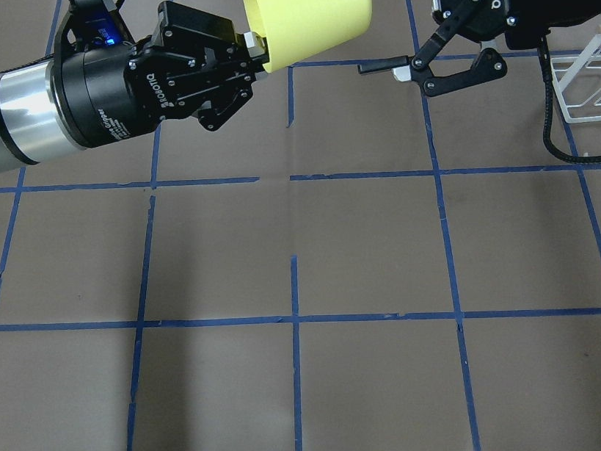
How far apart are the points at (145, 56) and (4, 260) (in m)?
0.634
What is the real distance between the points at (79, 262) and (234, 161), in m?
0.306
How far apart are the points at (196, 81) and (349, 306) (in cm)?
49.6
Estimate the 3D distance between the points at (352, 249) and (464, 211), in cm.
19.7
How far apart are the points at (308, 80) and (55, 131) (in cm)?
63.5
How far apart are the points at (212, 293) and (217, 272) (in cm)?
3.4
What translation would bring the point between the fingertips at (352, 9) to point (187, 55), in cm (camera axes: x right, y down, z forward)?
-12.7, 3.7, -0.5
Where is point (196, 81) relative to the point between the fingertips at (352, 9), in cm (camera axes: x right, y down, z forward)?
-12.3, 5.3, 1.5
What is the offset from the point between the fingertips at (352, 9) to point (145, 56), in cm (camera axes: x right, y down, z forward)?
-15.6, 4.1, -1.6
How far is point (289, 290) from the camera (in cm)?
80.3
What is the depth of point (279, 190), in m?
0.874
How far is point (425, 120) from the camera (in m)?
0.915
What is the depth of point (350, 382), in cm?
74.3
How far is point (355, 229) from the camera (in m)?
0.837
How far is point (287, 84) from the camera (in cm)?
96.2
